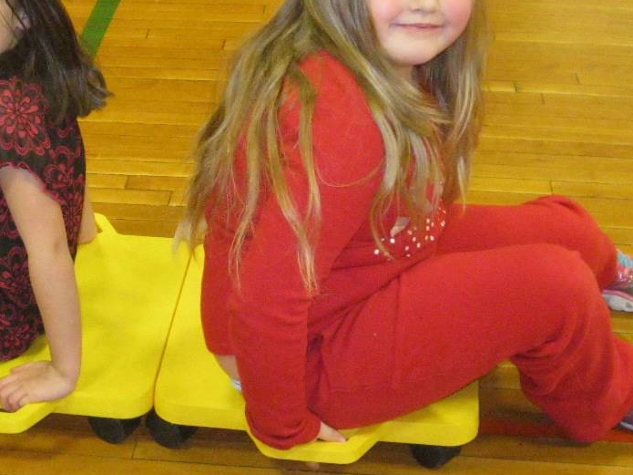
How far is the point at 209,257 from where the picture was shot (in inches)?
70.6

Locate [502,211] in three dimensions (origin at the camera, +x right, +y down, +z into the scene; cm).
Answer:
(28, -4, 208)

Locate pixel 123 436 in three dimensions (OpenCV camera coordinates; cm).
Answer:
(-28, 29, 196)

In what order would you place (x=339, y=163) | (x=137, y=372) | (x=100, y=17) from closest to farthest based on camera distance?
(x=339, y=163), (x=137, y=372), (x=100, y=17)

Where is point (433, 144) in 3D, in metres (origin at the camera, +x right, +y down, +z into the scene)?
(0.15, -0.12, 1.72)

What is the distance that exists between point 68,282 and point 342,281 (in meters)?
0.36

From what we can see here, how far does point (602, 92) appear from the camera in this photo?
3090mm

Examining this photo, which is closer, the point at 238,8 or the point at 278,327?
the point at 278,327

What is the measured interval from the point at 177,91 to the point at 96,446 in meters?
1.23

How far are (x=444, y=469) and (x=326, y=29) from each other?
681 mm

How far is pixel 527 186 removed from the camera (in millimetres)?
2689

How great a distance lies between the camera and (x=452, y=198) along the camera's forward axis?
1.89 m

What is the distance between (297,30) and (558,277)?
1.51 ft

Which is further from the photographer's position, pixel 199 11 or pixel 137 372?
pixel 199 11

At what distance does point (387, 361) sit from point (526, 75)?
5.09ft

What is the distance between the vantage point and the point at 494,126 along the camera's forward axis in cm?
292

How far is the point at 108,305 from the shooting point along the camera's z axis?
2.10m

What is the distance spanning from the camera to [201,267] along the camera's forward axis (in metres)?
2.24

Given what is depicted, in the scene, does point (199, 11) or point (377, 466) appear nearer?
point (377, 466)

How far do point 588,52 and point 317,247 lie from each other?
6.07ft

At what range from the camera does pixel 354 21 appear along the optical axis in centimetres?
165

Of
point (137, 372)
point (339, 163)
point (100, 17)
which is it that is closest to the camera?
point (339, 163)

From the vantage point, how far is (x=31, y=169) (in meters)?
1.71
